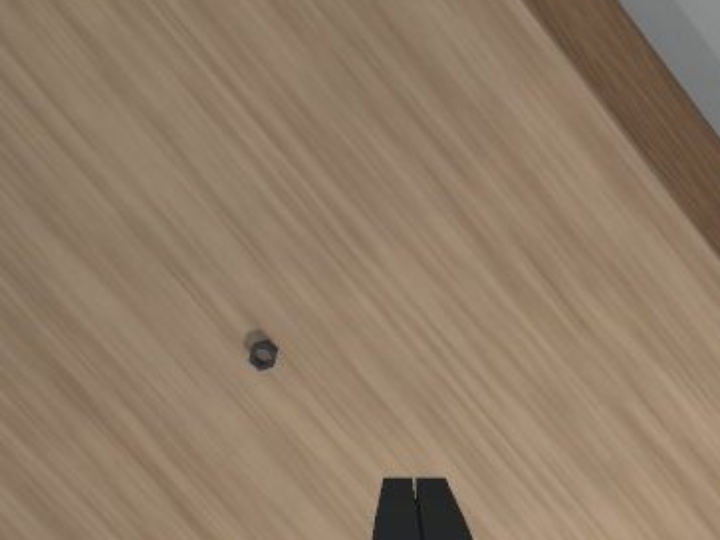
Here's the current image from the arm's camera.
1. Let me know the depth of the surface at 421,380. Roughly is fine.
Somewhere near 364mm.
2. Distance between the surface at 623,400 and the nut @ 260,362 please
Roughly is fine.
It comes to 185mm.
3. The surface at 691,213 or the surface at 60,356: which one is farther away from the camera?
It's the surface at 691,213.
